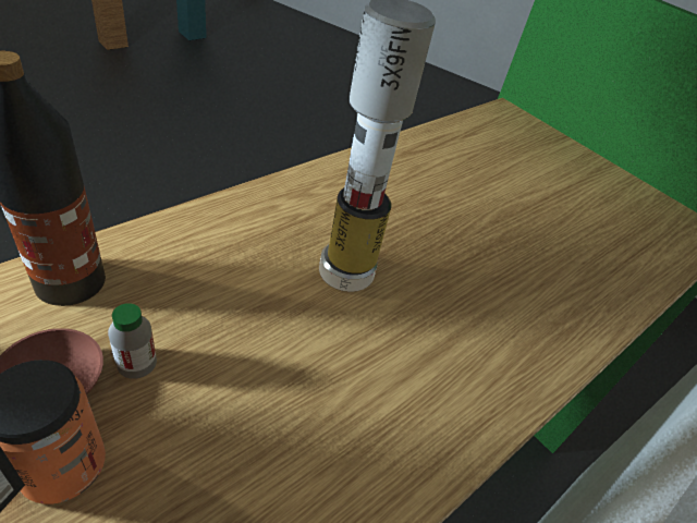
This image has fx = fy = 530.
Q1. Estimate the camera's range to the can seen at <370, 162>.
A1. 63.7 centimetres

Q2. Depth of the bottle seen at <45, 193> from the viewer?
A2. 57.2 centimetres

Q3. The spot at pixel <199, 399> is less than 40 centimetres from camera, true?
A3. no

